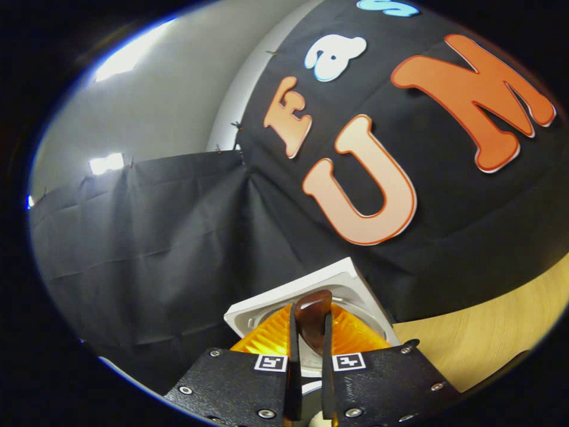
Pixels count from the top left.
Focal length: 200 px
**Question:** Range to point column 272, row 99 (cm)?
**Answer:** 71.9

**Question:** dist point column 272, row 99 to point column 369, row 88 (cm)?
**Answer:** 53.2

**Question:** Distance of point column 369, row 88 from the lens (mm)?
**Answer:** 327

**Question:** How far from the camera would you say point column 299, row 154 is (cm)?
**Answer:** 65.3

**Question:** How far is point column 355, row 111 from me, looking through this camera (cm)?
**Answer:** 38.7

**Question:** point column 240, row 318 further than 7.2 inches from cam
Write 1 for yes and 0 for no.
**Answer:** 1

